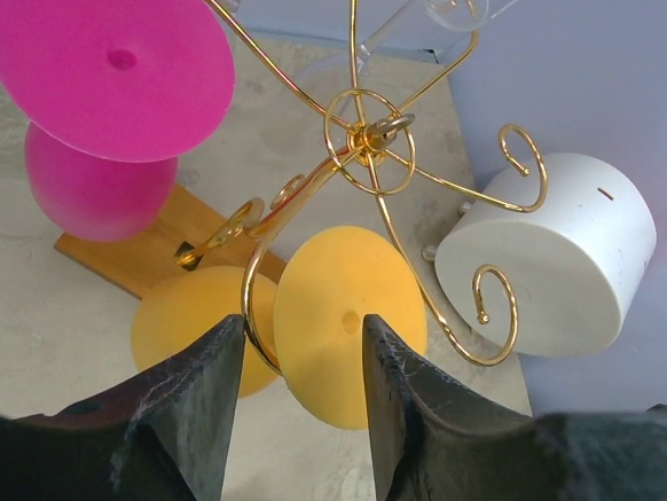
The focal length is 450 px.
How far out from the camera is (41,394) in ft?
1.265

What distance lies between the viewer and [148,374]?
0.092m

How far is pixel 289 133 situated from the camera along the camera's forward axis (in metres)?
0.589

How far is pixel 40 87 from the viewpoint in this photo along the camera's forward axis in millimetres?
136

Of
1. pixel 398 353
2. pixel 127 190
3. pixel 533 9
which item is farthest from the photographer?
pixel 533 9

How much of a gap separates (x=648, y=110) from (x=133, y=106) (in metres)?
0.689

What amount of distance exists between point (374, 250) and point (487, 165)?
69.7 cm

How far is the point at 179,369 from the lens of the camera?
9.4cm

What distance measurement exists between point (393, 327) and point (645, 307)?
0.637m

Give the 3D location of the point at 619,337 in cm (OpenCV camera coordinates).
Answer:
(43.9, 13.4, 68.2)

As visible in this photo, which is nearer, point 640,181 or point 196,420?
point 196,420

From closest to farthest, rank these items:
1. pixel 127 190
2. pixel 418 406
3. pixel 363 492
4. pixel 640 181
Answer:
pixel 418 406 → pixel 127 190 → pixel 363 492 → pixel 640 181

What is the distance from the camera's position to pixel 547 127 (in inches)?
28.20

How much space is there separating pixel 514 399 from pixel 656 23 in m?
0.589

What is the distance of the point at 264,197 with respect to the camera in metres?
0.549

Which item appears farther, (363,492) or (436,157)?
(436,157)

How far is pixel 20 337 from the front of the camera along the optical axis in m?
0.384

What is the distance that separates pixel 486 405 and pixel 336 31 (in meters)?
0.693

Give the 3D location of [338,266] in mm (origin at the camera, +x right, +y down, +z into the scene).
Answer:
(2, 6, 168)

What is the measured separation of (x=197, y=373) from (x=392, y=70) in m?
0.727

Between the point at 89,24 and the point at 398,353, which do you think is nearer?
the point at 398,353

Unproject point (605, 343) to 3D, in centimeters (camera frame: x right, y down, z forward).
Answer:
(33.1, 11.3, 54.0)

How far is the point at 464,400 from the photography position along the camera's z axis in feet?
0.255
